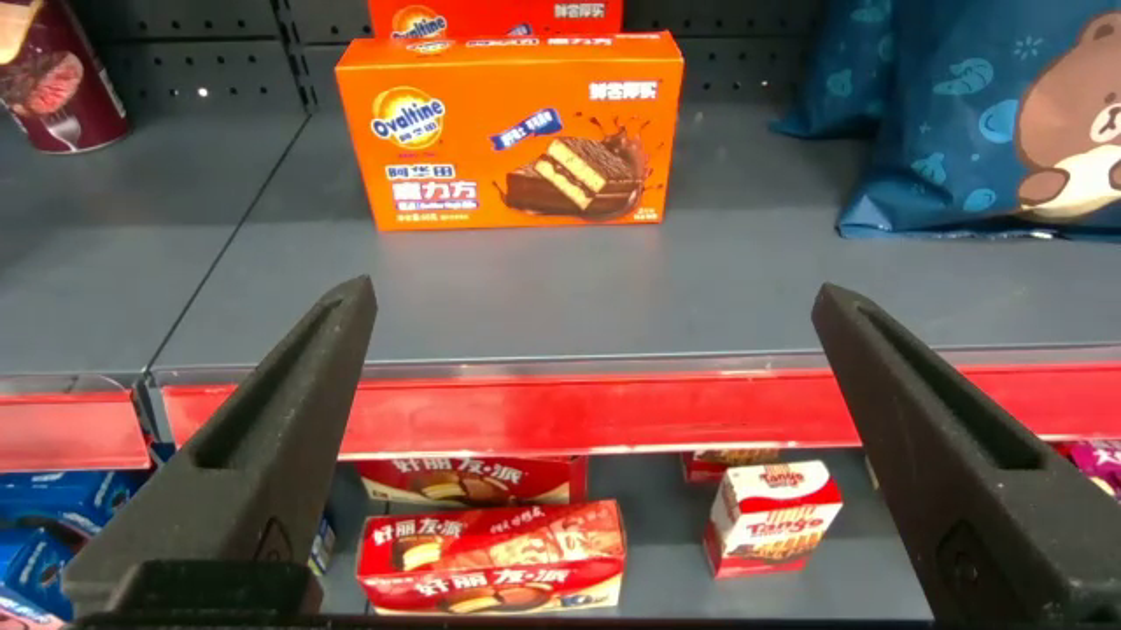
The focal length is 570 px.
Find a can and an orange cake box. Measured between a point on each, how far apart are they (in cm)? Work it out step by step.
Can: pixel (60, 98), depth: about 40.6 cm
Orange cake box: pixel (512, 128), depth: about 30.0 cm
Gap across the image: about 33.6 cm
Depth gap = 40.6 - 30.0 = 10.6 cm
Total distance = sqrt(gap across the image^2 + depth gap^2) = sqrt(33.6^2 + 10.6^2) = 35.2 cm
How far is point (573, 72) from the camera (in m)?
0.281
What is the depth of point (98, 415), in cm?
26.4
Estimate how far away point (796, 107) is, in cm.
42.1
